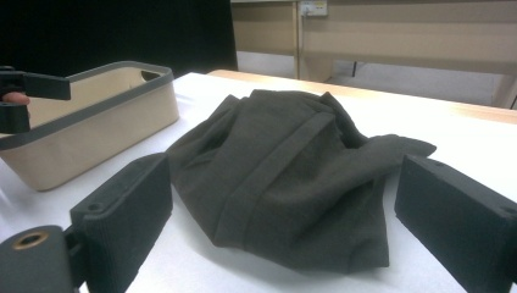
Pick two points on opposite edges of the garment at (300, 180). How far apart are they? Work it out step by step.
True size: about 24.9 cm
Edges: (185, 134), (383, 214)
Size in the image = sqrt((383 - 185)^2 + (214 - 134)^2) = 214 px
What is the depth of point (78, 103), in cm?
49.9
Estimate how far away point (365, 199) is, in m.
0.236
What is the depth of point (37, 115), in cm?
45.0
